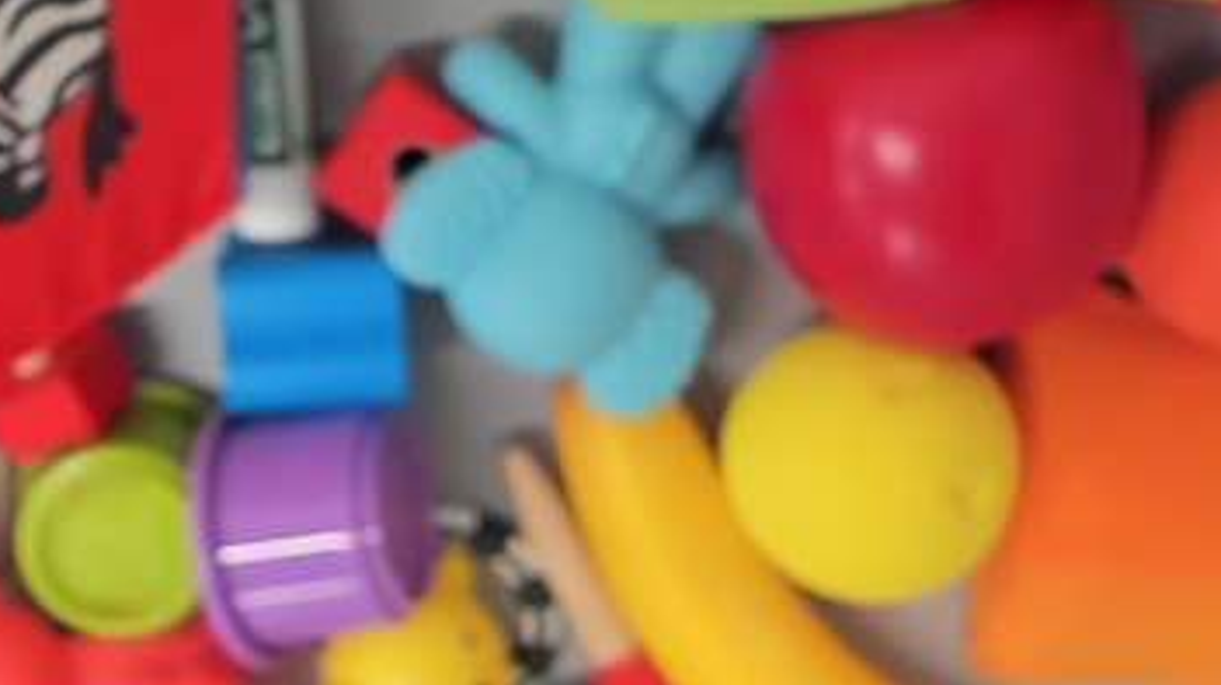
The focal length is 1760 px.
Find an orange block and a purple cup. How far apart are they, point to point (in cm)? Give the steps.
Orange block: pixel (1184, 492), depth: about 37.5 cm
Purple cup: pixel (307, 530), depth: about 37.0 cm
Gap in the image plane: about 18.6 cm
Depth gap = 37.5 - 37.0 = 0.5 cm
Total distance = sqrt(gap in the image plane^2 + depth gap^2) = sqrt(18.6^2 + 0.5^2) = 18.6 cm
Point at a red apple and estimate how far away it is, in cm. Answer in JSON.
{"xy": [951, 154], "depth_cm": 32.9}
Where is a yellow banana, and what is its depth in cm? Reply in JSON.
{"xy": [777, 665], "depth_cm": 39.0}
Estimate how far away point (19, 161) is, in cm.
28.2
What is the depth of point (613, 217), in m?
0.362
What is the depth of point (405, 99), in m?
0.365
